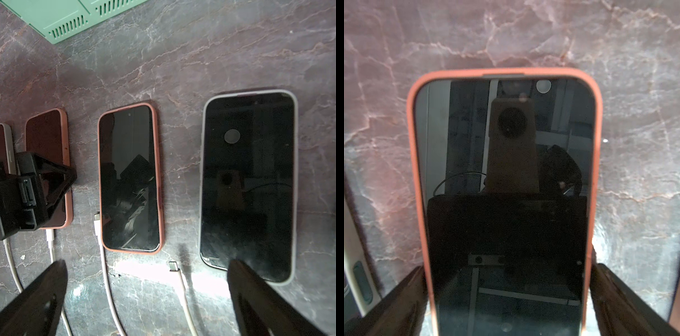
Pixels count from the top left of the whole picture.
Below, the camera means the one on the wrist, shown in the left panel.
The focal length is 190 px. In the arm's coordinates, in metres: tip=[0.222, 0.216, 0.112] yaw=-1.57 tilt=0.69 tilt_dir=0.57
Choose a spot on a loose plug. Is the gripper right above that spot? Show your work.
Loose plug: pixel (173, 266)
Spot straight below the gripper: (187, 230)
Gap right in the picture ≈ -0.010 m
Gap up in the picture ≈ -0.027 m
Picture right, in the arm's axes = (cos(yaw), sin(yaw)) = (cos(-1.57), sin(-1.57)) = (0.001, -1.000)
Picture up, in the arm's axes = (-sin(yaw), cos(yaw)) = (1.000, 0.001)
Move = gap right × picture right + gap up × picture up = -0.010 × (0.001, -1.000) + (-0.027) × (1.000, 0.001) = (-0.027, 0.010) m
New position = tip + move = (0.222, 0.216) + (-0.027, 0.010) = (0.195, 0.226) m
Length of the move = √((-0.027)² + 0.010²) = 0.029 m
Lined up (within 0.02 m)? 0.029 ≥ 0.02, so no
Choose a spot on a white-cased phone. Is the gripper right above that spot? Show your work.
White-cased phone: pixel (248, 180)
Spot straight below the gripper: (187, 230)
Gap right in the picture ≈ 0.055 m
Gap up in the picture ≈ 0.045 m
Picture right, in the arm's axes = (cos(yaw), sin(yaw)) = (cos(-1.57), sin(-1.57)) = (0.001, -1.000)
Picture up, in the arm's axes = (-sin(yaw), cos(yaw)) = (1.000, 0.001)
Move = gap right × picture right + gap up × picture up = 0.055 × (0.001, -1.000) + 0.045 × (1.000, 0.001) = (0.045, -0.055) m
New position = tip + move = (0.222, 0.216) + (0.045, -0.055) = (0.267, 0.161) m
Length of the move = √(0.045² + (-0.055)²) = 0.071 m
Lined up (within 0.02 m)? 0.071 ≥ 0.02, so no
